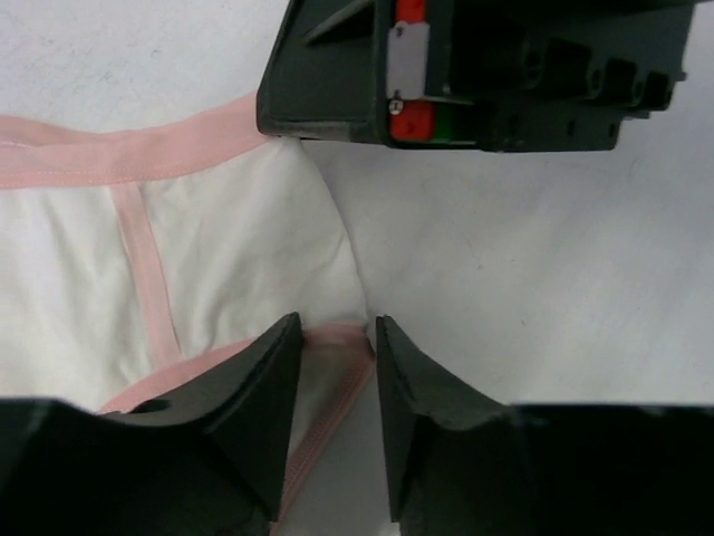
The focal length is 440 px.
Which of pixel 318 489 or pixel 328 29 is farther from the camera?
pixel 318 489

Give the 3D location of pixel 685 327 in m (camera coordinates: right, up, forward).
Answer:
(0.129, -0.021, 0.169)

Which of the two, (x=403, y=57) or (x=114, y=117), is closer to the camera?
(x=403, y=57)

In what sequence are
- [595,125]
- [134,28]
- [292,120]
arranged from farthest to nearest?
[134,28] → [292,120] → [595,125]

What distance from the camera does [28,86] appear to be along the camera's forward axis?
0.165 meters

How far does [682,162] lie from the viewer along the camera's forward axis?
0.604ft

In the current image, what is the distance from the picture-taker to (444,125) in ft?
0.210

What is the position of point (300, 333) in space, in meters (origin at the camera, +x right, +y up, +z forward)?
(-0.018, -0.020, 0.144)

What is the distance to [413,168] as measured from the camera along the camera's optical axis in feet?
0.565

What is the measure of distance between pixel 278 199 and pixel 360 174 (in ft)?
0.109

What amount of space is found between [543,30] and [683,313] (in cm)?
16.4

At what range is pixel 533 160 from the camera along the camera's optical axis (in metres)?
0.178

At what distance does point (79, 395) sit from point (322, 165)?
11.7cm

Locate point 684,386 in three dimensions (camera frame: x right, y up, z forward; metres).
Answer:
(0.125, -0.043, 0.164)

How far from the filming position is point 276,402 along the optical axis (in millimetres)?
98

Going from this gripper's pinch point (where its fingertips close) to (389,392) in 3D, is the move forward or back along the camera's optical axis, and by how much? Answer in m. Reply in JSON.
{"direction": "back", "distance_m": 0.067}

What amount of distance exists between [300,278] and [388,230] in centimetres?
3.8

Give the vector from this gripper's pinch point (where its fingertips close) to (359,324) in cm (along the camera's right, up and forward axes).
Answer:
(0.7, -0.1, 0.8)

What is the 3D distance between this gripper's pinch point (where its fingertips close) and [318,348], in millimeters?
13

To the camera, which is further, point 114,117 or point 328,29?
point 114,117

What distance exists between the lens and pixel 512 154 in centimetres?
17.7

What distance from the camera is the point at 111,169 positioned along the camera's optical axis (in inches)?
6.36

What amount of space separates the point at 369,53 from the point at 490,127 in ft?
0.144

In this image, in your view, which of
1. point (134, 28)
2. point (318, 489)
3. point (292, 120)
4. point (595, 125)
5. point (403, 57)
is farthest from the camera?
point (134, 28)

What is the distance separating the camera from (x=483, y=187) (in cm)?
17.3

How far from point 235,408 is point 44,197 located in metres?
0.135

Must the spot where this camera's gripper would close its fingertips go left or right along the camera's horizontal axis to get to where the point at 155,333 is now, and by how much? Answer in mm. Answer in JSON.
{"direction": "left", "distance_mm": 64}
